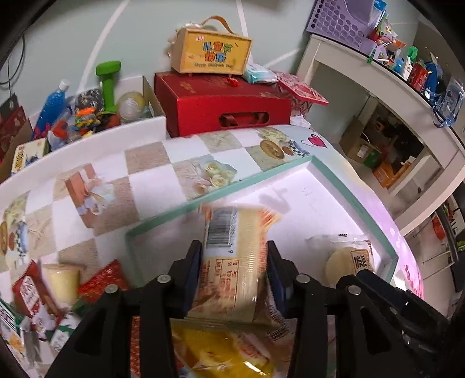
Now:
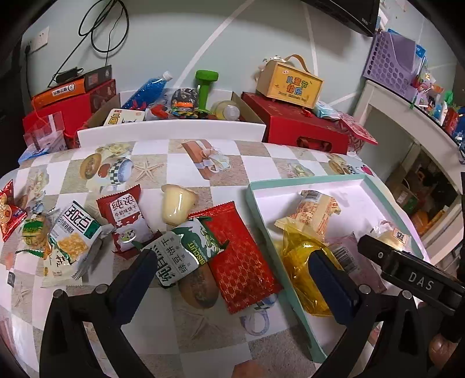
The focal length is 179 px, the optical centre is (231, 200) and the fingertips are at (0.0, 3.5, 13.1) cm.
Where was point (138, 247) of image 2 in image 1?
[49, 338]
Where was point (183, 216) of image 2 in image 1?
[70, 294]
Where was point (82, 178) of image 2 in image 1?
[1, 254]
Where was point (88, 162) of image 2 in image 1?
[1, 234]
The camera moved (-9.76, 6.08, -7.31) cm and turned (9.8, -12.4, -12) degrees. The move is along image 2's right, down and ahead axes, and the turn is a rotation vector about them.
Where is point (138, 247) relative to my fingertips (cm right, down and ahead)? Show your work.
Match in image 1: (49, 338)
Lens distortion: too large to triangulate
Depth ~ 15.2 cm
Right of the camera ~ -9.0 cm
Down from the camera ~ 4.5 cm
From the fingertips = (right, down, depth) - fingertips = (-9.0, 4.5, 15.2) - (0.0, 3.5, 13.1) = (-9.0, 1.0, 2.1) cm
Is that point where the fingertips would close? no
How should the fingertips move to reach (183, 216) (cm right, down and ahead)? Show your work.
Match in image 1: (70, 294)
Lens distortion: too large to triangulate
Depth ~ 19.2 cm
Right of the camera ~ -5.3 cm
Down from the camera ~ 1.8 cm
From the fingertips = (right, down, depth) - fingertips = (-5.3, 1.8, 19.2) - (0.0, 3.5, 13.1) = (-5.3, -1.7, 6.1) cm
Is that point where the fingertips would close? no
